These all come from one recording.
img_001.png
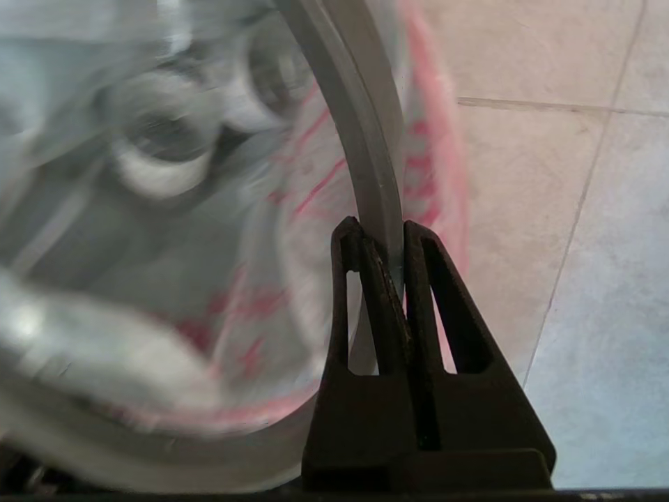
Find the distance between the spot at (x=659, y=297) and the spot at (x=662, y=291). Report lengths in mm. 8mm
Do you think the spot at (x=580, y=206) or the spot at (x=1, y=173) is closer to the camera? the spot at (x=1, y=173)
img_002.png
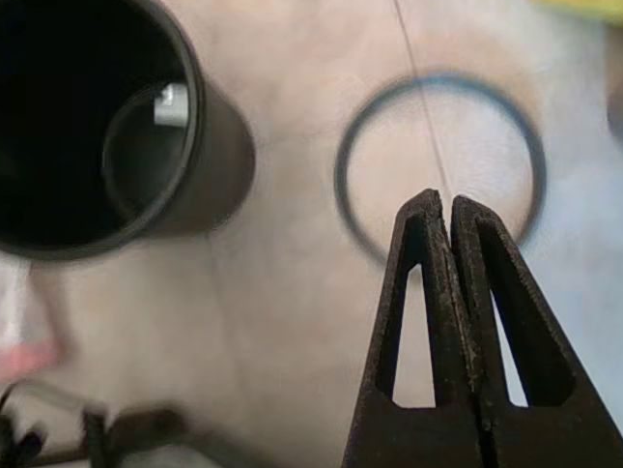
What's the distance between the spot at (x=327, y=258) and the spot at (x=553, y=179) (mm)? 293mm
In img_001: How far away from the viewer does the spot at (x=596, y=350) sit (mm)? 544mm
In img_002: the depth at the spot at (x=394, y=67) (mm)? 768mm
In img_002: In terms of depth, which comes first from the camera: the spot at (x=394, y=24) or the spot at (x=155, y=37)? the spot at (x=155, y=37)
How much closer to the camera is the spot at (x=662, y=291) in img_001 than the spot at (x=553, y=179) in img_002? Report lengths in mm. 237mm
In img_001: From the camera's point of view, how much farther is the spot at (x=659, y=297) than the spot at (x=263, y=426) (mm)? 278mm
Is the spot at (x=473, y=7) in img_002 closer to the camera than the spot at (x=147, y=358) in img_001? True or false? false
